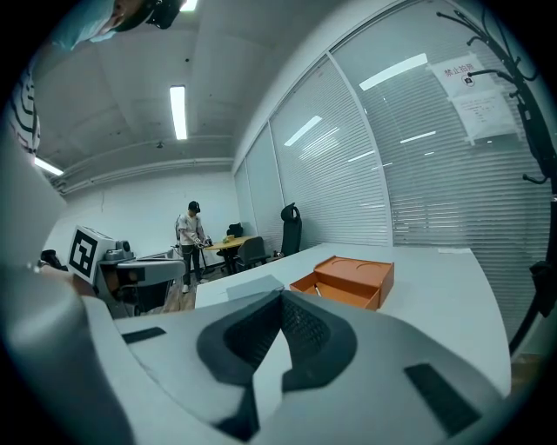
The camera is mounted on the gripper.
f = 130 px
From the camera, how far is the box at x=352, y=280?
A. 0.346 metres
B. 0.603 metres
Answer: A
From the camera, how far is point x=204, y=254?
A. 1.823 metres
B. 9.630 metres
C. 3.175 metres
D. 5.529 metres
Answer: C
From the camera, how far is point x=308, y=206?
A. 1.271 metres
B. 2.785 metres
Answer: A
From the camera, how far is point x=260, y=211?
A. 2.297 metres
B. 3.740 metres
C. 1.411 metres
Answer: A
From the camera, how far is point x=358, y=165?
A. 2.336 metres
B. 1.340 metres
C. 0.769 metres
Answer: C
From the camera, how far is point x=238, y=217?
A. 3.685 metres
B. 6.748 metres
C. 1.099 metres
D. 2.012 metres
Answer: A
